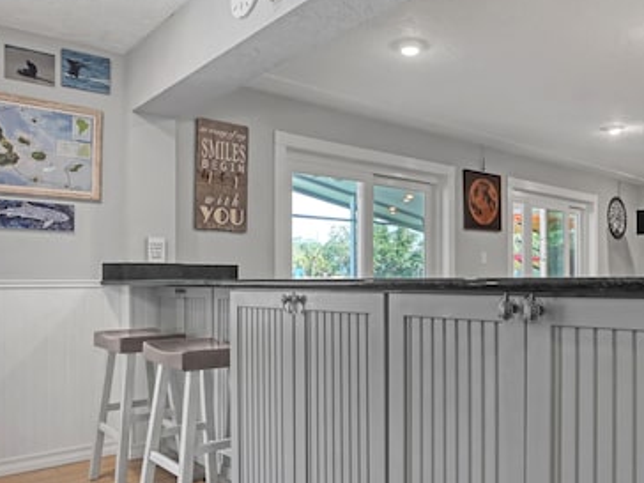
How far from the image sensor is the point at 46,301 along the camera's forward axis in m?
3.49

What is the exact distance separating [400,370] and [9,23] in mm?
2922

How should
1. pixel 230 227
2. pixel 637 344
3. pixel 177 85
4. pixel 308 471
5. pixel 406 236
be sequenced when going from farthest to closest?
pixel 406 236
pixel 230 227
pixel 177 85
pixel 308 471
pixel 637 344

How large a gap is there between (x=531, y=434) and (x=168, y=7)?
9.00 ft

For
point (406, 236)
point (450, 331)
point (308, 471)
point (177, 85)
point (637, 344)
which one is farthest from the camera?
point (406, 236)

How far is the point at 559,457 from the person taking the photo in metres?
1.15

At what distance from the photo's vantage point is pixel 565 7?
284cm

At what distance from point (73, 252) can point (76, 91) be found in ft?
2.89

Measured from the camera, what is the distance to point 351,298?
66.2 inches

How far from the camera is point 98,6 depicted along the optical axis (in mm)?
3156

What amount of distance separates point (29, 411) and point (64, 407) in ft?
0.56

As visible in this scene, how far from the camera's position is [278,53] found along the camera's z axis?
2.74 m

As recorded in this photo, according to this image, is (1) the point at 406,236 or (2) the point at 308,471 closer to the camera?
(2) the point at 308,471

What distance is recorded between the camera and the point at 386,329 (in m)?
1.57

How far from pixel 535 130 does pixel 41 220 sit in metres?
3.83

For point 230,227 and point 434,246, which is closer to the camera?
point 230,227

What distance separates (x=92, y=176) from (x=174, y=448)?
5.08 feet

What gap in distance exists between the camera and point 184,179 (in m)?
3.89

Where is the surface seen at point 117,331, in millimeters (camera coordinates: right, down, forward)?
(-1040, 472, 3338)

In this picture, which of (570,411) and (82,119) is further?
(82,119)

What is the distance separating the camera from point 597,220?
278 inches

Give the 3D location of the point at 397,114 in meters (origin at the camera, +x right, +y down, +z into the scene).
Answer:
(0.60, -1.00, 4.85)

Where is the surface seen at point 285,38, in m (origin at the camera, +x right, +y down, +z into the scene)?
(-0.14, -0.82, 2.57)
